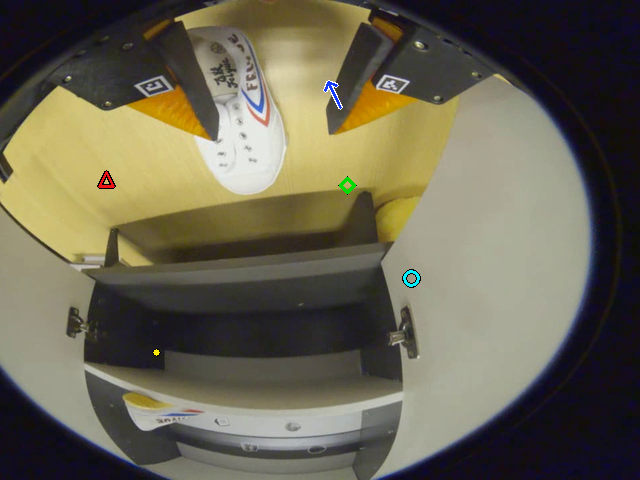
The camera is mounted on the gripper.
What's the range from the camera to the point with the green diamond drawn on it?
Approximately 31.5cm.
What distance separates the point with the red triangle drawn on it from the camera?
About 18.6cm.
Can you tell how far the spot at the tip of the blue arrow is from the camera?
That's 17.6cm.
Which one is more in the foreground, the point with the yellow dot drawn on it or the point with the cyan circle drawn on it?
The point with the cyan circle drawn on it, it seems.
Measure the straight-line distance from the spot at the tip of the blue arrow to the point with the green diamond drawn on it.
It comes to 17.4cm.
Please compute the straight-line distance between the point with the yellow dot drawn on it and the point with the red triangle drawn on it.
I'd say 43.3cm.
